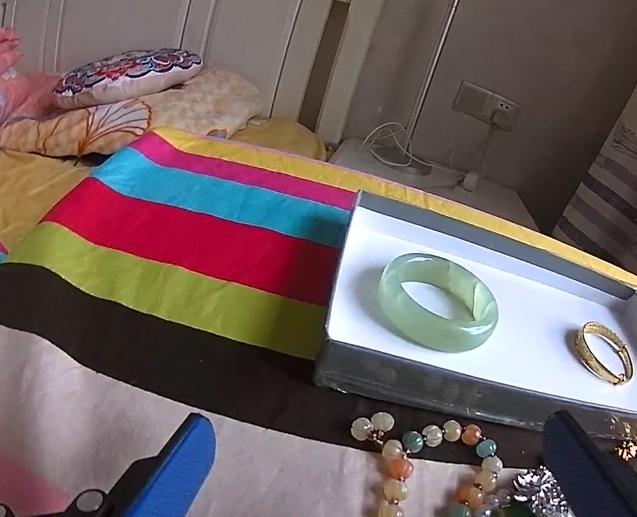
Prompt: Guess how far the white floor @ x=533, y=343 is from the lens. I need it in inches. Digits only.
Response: 9.5

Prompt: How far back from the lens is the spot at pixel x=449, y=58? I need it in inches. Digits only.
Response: 36.0

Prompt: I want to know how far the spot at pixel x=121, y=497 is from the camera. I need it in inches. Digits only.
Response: 2.6

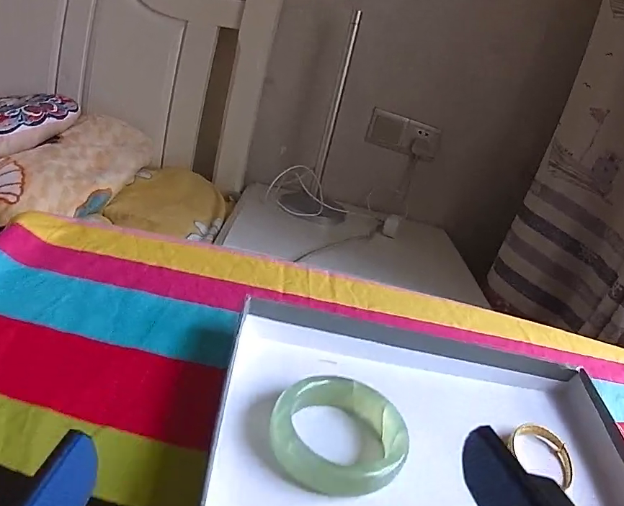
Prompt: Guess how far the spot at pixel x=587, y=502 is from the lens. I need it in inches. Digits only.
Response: 8.9

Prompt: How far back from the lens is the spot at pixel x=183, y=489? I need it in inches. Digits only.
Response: 7.3

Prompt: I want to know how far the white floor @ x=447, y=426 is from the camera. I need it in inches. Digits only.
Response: 10.6

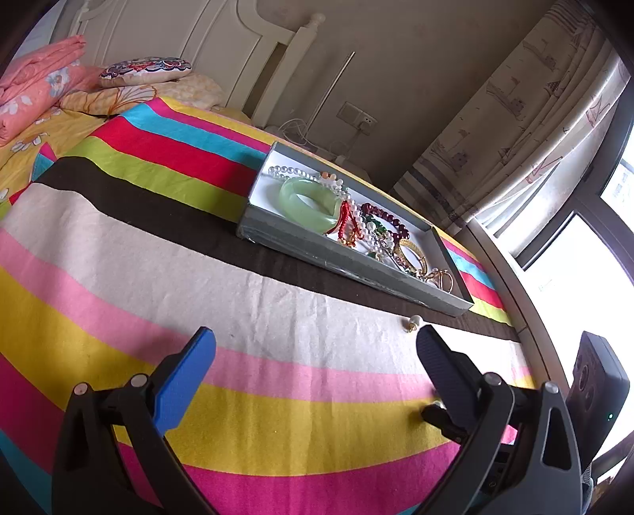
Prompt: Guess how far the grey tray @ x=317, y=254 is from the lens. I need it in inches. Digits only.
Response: 7.8

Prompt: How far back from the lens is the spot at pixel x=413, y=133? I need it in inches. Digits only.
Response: 38.4

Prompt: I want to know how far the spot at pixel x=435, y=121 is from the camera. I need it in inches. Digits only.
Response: 36.2

